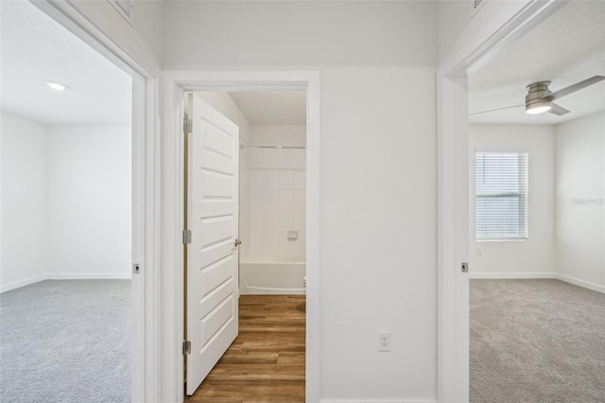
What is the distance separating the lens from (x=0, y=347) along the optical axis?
247cm

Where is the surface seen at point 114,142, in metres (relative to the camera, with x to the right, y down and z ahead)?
(-3.17, -1.00, 4.71)

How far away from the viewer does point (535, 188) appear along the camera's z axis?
15.7 feet

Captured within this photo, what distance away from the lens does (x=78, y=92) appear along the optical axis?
10.9 feet

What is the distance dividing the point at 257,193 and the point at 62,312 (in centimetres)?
288

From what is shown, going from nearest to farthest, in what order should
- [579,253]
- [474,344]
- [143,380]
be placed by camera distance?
[143,380] < [474,344] < [579,253]

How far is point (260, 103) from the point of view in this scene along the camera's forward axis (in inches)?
144

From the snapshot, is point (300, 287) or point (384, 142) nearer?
point (384, 142)

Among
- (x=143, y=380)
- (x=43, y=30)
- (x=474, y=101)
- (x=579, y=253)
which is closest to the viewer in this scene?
(x=143, y=380)

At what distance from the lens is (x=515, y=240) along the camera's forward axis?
190 inches

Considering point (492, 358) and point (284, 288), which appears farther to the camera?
point (284, 288)

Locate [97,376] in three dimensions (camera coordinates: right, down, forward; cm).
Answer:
(-151, 130, 206)

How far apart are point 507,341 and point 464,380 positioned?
139 cm

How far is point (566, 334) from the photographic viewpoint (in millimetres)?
2779

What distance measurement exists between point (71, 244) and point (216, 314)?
4.08 metres

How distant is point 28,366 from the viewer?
2182 mm

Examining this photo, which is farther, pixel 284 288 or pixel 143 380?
pixel 284 288

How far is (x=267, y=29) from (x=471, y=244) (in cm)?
481

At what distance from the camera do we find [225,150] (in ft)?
7.73

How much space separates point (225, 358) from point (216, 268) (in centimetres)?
78

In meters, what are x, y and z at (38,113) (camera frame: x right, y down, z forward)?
(-3.85, -1.29, 4.06)

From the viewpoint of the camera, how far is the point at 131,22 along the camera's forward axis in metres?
1.41

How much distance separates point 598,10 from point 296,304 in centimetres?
373
